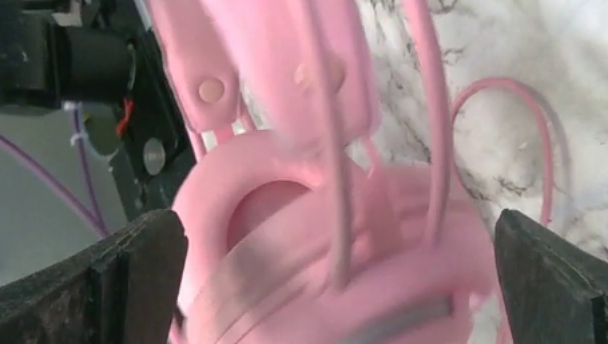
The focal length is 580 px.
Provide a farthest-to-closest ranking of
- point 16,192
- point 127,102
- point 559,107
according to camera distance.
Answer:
point 16,192 → point 127,102 → point 559,107

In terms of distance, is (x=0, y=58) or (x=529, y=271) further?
(x=0, y=58)

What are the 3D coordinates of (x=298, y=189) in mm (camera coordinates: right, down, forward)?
(-1, 5, 179)

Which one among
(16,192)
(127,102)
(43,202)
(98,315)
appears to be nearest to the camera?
(98,315)

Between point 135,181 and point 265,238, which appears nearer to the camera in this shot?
point 265,238

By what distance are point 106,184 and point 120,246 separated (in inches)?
18.33

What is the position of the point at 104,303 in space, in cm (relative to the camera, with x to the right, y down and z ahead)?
(-3.5, 2.3, 10.8)

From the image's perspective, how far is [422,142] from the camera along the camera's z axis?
0.319m

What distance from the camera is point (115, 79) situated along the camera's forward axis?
0.493 metres

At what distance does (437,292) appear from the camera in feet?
0.531

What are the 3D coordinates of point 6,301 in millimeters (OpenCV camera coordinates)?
(-45, 20, 93)

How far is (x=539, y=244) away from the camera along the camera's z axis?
0.364 feet

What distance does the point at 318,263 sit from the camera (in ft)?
0.525

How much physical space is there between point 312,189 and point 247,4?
5.7 cm

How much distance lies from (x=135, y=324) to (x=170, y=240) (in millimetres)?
26

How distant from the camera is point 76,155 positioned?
59.2 centimetres

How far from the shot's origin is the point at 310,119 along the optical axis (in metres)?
0.151

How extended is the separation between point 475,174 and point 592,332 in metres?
0.221

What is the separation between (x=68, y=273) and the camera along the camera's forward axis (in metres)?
0.104

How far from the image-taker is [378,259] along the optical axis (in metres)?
0.161

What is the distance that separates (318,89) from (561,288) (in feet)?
0.249

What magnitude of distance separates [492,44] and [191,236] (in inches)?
7.29
